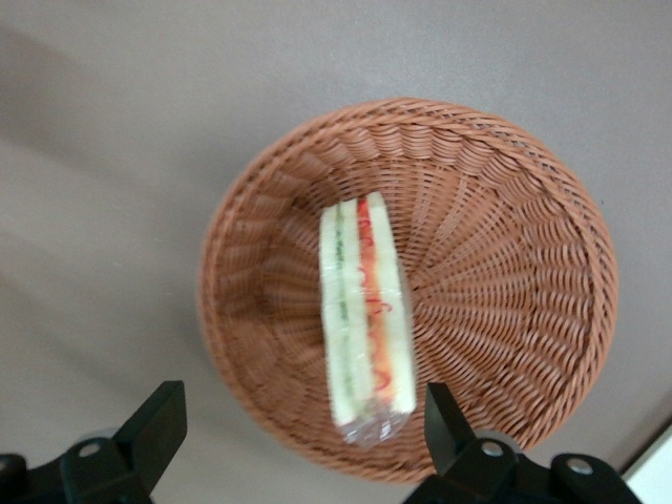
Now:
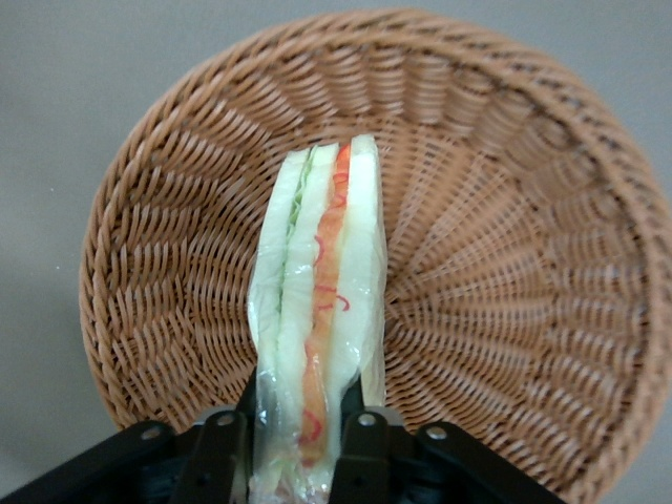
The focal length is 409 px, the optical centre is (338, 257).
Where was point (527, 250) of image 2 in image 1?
[508, 239]
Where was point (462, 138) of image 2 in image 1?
[449, 165]
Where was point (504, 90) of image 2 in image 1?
[471, 141]
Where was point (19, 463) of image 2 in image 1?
hidden
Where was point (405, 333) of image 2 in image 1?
[427, 309]
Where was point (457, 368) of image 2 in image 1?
[468, 329]
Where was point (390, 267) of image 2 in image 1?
[408, 266]
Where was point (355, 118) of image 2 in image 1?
[369, 162]
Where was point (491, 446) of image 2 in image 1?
[501, 383]
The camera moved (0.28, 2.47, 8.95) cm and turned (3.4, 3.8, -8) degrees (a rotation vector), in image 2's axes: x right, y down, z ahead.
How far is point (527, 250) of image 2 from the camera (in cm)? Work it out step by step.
In image 1: (508, 239)
Lens distortion: small
With the camera's turn undone = (508, 239) rotated by (-3.4, -3.8, 8) degrees = (476, 285)
Shift in x = 476 − 527 = -51 px
Pixels from centre = 476 − 338 = 138 px
Depth = (focal length × move right − pixels from centre × move ahead) ÷ shift = (409 × 0.28 − 138 × 8.95) ÷ (-51) = (114.52 − 1235.1) ÷ (-51) = -1120.58 ÷ (-51) = 22.0 cm
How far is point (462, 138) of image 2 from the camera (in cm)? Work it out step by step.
In image 1: (449, 165)
Lens distortion: small
With the camera's turn undone = (449, 165) rotated by (-3.4, -3.8, 8) degrees = (429, 205)
Shift in y = 205 − 138 = 67 px
Pixels from centre = 205 − 257 = -52 px
Depth = (focal length × move down − pixels from centre × move ahead) ÷ shift = (409 × 2.47 − (-52) × 8.95) ÷ 67 = (1010.23 − (-465.4)) ÷ 67 = 1475.63 ÷ 67 = 22.0 cm
